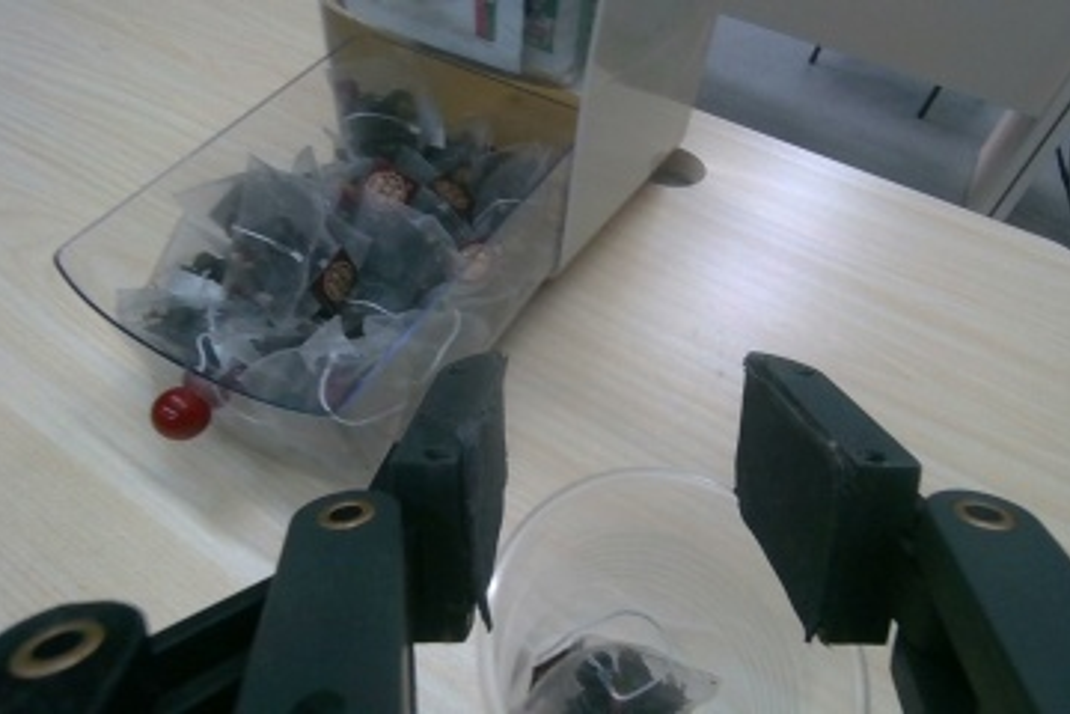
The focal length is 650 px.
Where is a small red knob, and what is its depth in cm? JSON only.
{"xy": [182, 409], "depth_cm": 20.4}
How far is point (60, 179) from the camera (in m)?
0.328
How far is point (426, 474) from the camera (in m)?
0.072
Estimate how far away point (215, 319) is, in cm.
22.8
